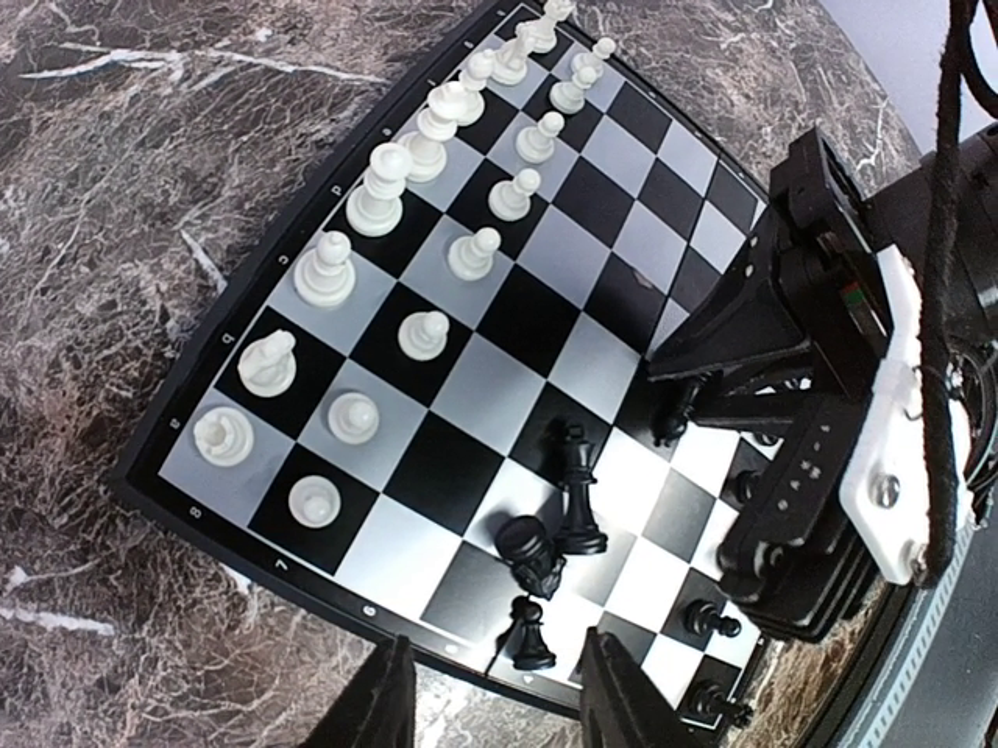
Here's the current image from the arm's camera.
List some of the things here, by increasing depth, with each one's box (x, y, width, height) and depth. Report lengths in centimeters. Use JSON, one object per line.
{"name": "white chess piece", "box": [237, 330, 59, 67], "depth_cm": 14.1}
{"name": "white chess piece", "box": [193, 407, 61, 61], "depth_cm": 14.5}
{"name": "white chess piece", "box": [288, 475, 54, 53], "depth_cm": 15.2}
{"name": "white chess piece", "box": [293, 231, 63, 78], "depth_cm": 15.4}
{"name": "chess board", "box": [114, 0, 652, 714], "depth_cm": 16.0}
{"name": "white chess piece", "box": [327, 393, 52, 53], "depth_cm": 16.1}
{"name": "white chess piece", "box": [346, 143, 67, 95], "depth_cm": 16.6}
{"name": "white chess piece", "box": [457, 50, 39, 76], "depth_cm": 16.7}
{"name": "white chess piece", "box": [398, 312, 51, 50], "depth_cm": 17.0}
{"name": "white chess piece", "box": [448, 228, 54, 54], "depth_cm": 17.9}
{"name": "white chess piece", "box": [488, 168, 53, 55], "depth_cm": 18.8}
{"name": "white chess piece", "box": [493, 23, 43, 63], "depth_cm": 19.3}
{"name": "white chess piece", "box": [516, 112, 50, 52], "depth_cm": 19.6}
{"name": "white chess piece", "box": [571, 37, 47, 42], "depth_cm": 20.4}
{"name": "white chess piece", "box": [549, 67, 48, 48], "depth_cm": 20.7}

